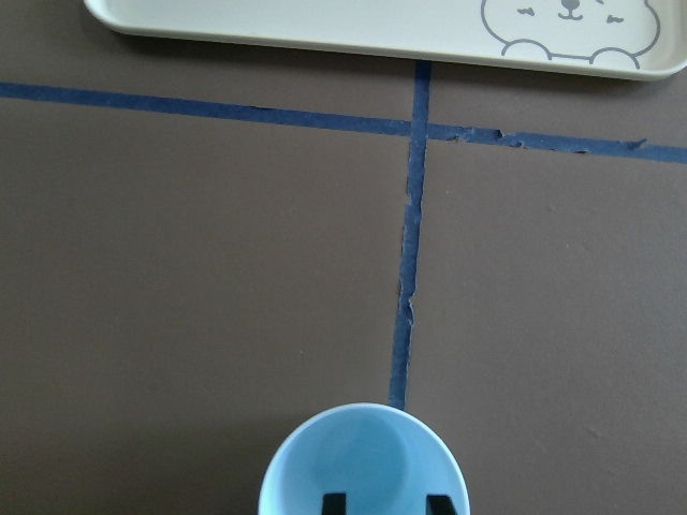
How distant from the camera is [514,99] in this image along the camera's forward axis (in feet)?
0.991

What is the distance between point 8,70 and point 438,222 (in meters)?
0.280

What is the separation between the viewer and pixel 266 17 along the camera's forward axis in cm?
31.0

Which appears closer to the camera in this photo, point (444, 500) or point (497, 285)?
point (444, 500)

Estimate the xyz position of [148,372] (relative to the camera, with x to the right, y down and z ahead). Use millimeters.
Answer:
(-107, 64, 271)

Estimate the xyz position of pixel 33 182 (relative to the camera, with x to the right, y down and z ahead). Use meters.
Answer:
(-0.183, -0.043, 0.292)

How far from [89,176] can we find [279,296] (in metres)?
0.134

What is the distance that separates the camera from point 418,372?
27.2 cm

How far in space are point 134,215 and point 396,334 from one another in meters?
0.165

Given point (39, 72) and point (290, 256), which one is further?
point (39, 72)

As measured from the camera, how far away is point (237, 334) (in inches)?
10.84

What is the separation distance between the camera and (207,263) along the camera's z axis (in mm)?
283

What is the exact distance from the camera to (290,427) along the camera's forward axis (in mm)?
266

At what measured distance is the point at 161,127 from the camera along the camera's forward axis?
0.978 feet

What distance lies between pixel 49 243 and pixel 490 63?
280mm

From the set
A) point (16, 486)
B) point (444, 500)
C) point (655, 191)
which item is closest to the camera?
point (444, 500)

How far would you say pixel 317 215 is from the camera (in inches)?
11.35

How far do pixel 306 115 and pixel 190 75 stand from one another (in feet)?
0.250

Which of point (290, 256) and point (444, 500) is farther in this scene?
point (290, 256)

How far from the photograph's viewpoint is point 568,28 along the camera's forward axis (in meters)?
0.310

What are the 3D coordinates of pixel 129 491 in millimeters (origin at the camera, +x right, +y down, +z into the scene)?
(-113, 124, 260)

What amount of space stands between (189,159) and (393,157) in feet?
0.397

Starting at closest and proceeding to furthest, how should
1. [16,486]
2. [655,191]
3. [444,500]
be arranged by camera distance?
[444,500]
[16,486]
[655,191]
